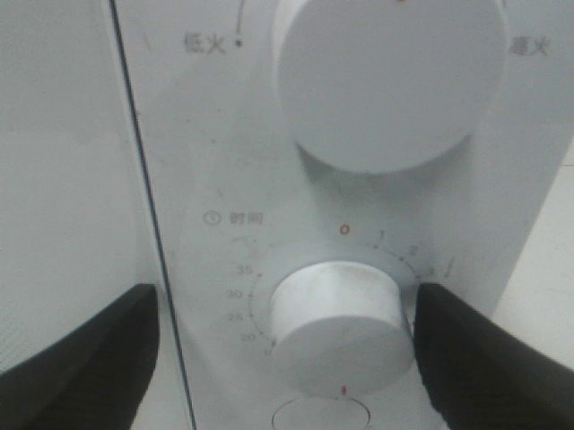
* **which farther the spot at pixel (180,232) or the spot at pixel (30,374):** spot at pixel (180,232)
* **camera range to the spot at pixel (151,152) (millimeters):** 97
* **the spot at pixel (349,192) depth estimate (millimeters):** 103
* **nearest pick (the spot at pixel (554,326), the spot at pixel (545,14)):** spot at pixel (545,14)
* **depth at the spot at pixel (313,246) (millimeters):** 113
